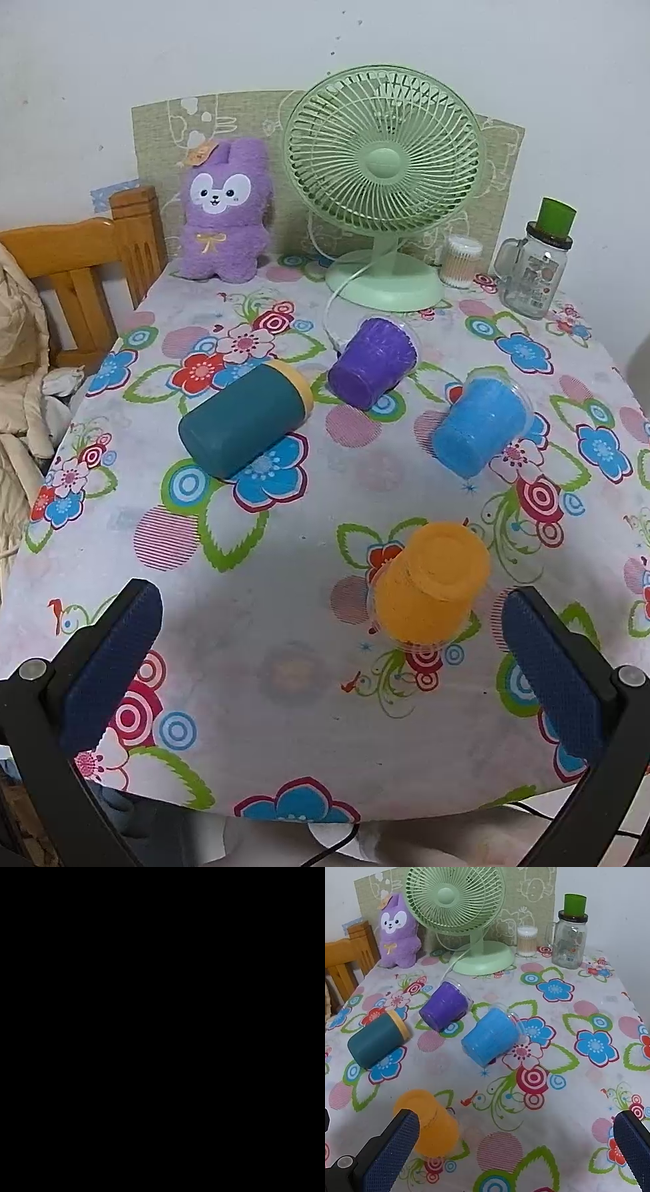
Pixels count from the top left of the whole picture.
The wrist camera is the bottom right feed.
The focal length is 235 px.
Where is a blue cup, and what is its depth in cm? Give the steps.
Location: (490, 1041)
Endpoints: (476, 1023), (505, 1052)
Span in pixels = √((505 - 476)² + (1052 - 1023)²) = 41 px
Physical span ≈ 6.1 cm
Depth = focal length · physical span / span in pixels = 235 · 6.1 / 41 = 35.0 cm
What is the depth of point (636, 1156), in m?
0.08
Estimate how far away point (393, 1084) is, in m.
0.34
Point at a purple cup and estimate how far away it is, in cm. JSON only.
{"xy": [444, 1006], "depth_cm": 38.8}
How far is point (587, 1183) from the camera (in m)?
0.24
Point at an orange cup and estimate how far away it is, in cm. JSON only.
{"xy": [428, 1123], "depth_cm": 21.6}
